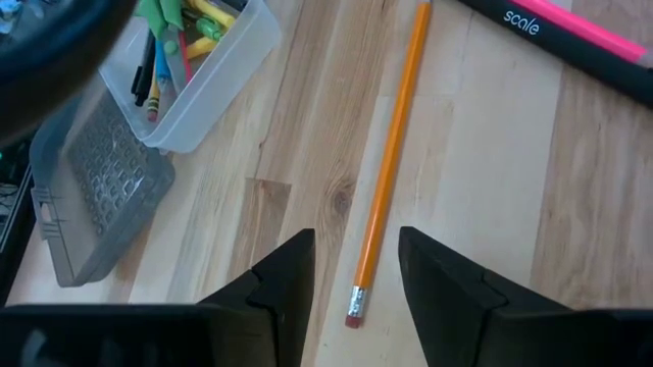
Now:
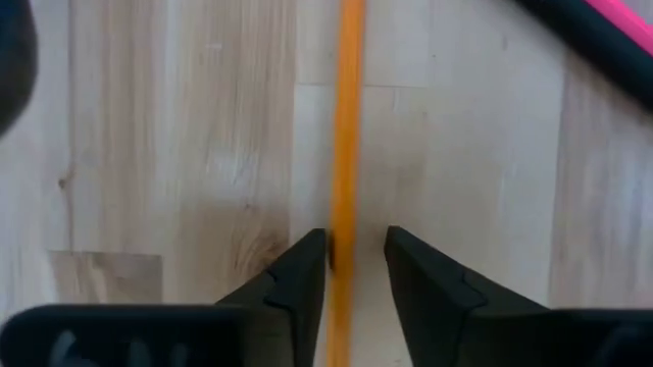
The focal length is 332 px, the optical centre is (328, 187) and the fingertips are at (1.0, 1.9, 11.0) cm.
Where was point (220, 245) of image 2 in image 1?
[320, 181]
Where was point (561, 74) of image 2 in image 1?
[558, 83]
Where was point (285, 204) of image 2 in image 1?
[359, 161]
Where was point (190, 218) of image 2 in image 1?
[309, 166]
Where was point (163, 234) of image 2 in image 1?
[295, 173]
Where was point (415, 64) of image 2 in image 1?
[450, 81]
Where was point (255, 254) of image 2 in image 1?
[337, 188]
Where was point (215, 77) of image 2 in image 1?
[338, 94]
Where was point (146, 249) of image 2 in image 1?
[285, 180]
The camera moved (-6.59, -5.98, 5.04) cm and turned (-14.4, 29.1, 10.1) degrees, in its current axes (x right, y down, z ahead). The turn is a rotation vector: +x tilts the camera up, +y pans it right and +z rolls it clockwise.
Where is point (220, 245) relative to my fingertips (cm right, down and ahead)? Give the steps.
Same point in image 1: (320, 181)
Lens distortion: small
Corrected for the turn = (320, 181) rotated by (14.4, -29.1, -10.1) degrees = (118, 105)
Parallax in y = 105 − 245 = -140 px
Pixels from centre = 105 − 187 = -82 px
Depth = (focal length × move down − pixels from centre × move ahead) ÷ parallax = (332 × (-5.98) − (-82) × 5.04) ÷ (-140) = (-1985.36 − (-413.28)) ÷ (-140) = -1572.08 ÷ (-140) = 11.2 cm
Right of the camera = (x − centre x) × depth ÷ focal length = (220 − 328) × 11.2 ÷ 332 = -3.6 cm
Down from the camera = (y − centre y) × depth ÷ focal length = (245 − 187) × 11.2 ÷ 332 = 2.0 cm
Offset = (right, down, depth) − fingertips = (-3.6, 2.0, 11.2) − (1.0, 1.9, 11.0) = (-4.6, 0.1, 0.2) cm
Between the fingers? maybe
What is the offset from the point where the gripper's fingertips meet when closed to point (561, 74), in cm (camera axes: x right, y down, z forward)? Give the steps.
Same point in image 1: (558, 83)
Lens distortion: small
Corrected for the turn = (558, 83) rotated by (14.4, -29.1, -10.1) degrees = (347, -14)
Parallax in x = 347 − 561 = -214 px
Pixels from centre = 347 − 328 = 19 px
Depth = (focal length × move right − pixels from centre × move ahead) ÷ parallax = (332 × (-6.59) − 19 × 5.04) ÷ (-214) = (-2187.88 − 95.76) ÷ (-214) = -2283.64 ÷ (-214) = 10.7 cm
Right of the camera = (x − centre x) × depth ÷ focal length = (561 − 328) × 10.7 ÷ 332 = 7.5 cm
Down from the camera = (y − centre y) × depth ÷ focal length = (74 − 187) × 10.7 ÷ 332 = -3.6 cm
Offset = (right, down, depth) − fingertips = (7.5, -3.6, 10.7) − (1.0, 1.9, 11.0) = (6.5, -5.5, -0.3) cm
Between the fingers? no
